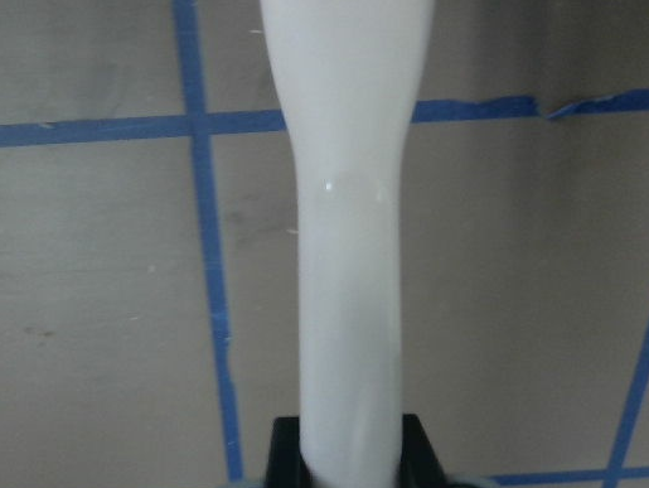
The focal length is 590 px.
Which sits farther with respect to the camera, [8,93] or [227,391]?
[227,391]

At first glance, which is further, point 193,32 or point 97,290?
point 97,290

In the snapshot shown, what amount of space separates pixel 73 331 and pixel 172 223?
9.1cm

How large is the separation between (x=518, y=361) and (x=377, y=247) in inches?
9.68

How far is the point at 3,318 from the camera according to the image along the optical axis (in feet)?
1.051

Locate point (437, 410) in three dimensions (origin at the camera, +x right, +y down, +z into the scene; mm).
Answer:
(69, 102, 361)

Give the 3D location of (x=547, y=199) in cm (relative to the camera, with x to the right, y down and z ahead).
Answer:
(11.4, -2.3, 30.4)

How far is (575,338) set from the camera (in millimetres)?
342

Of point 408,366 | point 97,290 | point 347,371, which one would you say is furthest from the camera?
point 408,366

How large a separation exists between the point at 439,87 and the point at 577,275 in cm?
13.2

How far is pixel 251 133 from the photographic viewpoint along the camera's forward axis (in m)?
0.284

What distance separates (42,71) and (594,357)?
0.334m

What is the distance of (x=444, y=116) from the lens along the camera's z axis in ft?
0.930

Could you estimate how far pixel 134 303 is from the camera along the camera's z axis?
0.321m

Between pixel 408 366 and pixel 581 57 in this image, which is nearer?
pixel 581 57

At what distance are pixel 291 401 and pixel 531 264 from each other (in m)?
0.161

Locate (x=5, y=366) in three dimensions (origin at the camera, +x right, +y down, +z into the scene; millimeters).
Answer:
(-187, 72, 335)

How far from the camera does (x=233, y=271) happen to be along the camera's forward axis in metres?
0.316

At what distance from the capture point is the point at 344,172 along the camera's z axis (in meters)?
0.133

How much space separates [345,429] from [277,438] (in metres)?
0.020

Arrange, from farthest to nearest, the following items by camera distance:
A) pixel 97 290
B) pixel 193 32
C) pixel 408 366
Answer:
pixel 408 366
pixel 97 290
pixel 193 32

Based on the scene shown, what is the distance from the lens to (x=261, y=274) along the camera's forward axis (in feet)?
1.041

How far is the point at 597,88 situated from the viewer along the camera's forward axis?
0.281 meters
